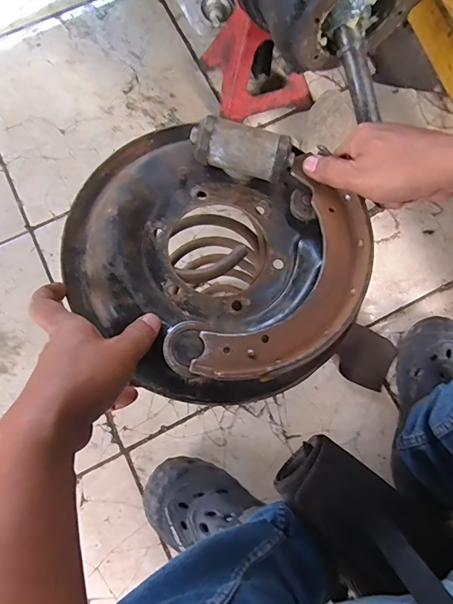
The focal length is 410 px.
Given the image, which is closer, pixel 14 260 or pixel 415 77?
pixel 14 260

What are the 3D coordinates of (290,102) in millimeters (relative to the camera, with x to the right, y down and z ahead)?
(116, -361, 740)

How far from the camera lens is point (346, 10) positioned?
42.8 cm

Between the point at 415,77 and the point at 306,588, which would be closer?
the point at 306,588

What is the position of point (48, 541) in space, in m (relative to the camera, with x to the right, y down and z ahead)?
(-0.086, 0.116, 0.199)

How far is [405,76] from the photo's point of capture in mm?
767

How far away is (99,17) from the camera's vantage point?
0.794m

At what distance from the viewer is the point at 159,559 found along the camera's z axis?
0.604m

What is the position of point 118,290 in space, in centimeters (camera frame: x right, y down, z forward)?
(-9.1, -1.0, 34.7)

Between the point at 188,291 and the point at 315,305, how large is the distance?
112 millimetres

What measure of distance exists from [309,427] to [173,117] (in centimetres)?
59.3

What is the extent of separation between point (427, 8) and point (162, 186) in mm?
559

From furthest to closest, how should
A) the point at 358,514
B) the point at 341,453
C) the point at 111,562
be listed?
1. the point at 111,562
2. the point at 341,453
3. the point at 358,514

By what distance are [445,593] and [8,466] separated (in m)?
0.322

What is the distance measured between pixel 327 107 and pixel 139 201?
1.537 feet

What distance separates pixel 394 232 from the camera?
708 mm

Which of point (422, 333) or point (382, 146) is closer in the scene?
point (382, 146)

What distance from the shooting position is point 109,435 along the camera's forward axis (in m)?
0.632

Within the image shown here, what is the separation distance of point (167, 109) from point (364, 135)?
52.6 centimetres

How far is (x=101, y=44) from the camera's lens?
784 mm

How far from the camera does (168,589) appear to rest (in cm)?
35.8

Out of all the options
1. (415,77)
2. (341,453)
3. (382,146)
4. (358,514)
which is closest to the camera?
(382,146)

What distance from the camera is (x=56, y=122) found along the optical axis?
758 mm
